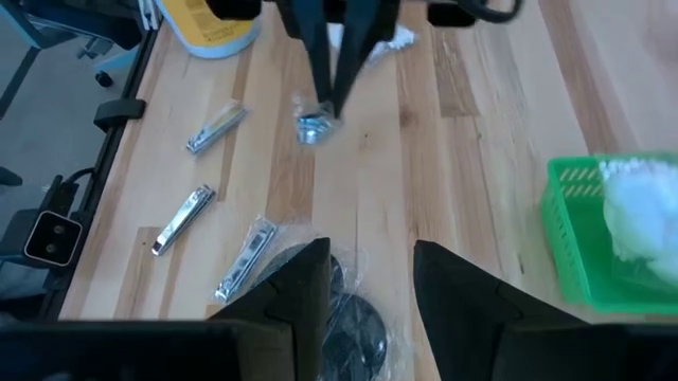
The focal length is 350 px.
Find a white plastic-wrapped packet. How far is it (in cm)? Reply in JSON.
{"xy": [639, 179], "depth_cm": 23.3}
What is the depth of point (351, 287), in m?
0.294
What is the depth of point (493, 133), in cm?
34.5
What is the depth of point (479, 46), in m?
0.398
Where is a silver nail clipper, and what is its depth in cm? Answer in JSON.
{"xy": [198, 200], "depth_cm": 33.7}
